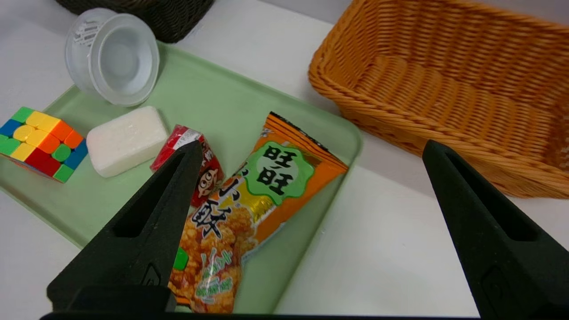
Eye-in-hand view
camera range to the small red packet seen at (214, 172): 293 mm
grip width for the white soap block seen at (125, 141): 85 mm
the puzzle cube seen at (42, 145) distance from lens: 293 mm
